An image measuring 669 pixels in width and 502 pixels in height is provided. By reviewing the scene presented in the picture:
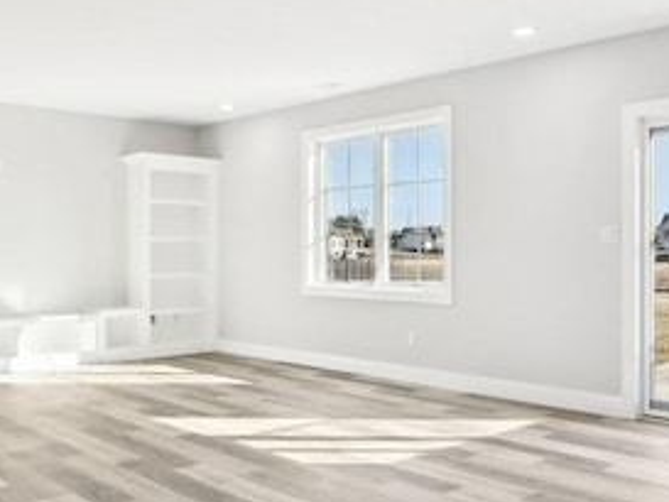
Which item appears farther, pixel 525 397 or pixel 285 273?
pixel 285 273

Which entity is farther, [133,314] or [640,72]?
[133,314]

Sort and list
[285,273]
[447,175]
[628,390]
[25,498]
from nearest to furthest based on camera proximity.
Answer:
[25,498] < [628,390] < [447,175] < [285,273]

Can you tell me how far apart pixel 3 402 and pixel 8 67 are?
2.63 meters

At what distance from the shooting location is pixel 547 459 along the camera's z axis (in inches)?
165

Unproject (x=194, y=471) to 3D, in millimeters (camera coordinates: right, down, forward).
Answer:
(-727, 1152, 3997)

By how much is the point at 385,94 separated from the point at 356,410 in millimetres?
2930

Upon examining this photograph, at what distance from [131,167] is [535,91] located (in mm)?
4635

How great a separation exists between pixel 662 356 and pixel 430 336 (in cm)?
190

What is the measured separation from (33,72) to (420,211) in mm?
3437

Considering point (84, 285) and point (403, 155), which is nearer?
point (403, 155)

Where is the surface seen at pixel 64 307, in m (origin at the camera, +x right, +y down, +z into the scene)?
(-2.81, 0.59, 8.05)

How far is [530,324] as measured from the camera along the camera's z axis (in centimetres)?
576

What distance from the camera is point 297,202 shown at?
7.78 meters

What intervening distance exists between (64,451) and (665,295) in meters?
4.01

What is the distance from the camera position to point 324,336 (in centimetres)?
744

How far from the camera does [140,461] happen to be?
13.8 feet

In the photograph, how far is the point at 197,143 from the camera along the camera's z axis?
9.07 meters

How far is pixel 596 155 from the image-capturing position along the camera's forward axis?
5380 mm

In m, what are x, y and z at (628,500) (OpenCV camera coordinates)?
(1.36, 1.15, 3.49)

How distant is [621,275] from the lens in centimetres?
520

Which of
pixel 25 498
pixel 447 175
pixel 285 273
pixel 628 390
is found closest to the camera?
pixel 25 498

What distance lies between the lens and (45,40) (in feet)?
17.6
